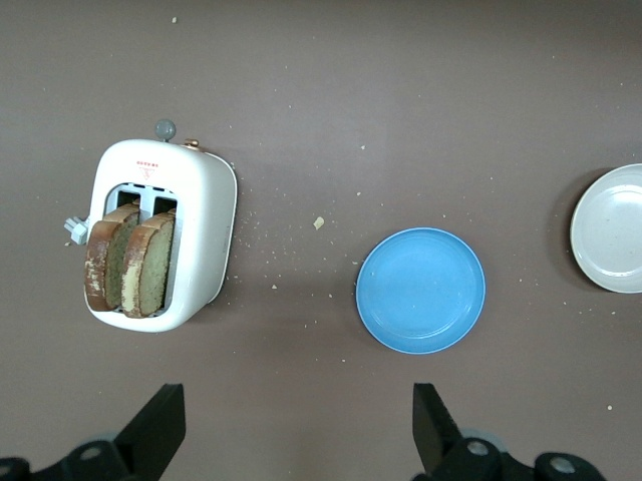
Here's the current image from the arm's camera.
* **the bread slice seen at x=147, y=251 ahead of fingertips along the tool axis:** 22.5 cm.
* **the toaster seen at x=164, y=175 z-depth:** 42.8 cm.
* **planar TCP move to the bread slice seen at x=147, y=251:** Left 16.6 cm and up 3.6 cm.
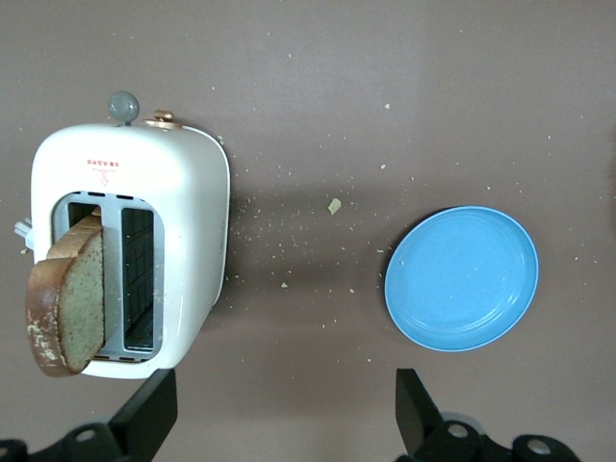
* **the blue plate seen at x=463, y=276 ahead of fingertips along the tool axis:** 32.5 cm.
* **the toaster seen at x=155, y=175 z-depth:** 28.6 cm.
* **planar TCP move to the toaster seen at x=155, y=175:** Left 11.0 cm and up 9.7 cm.
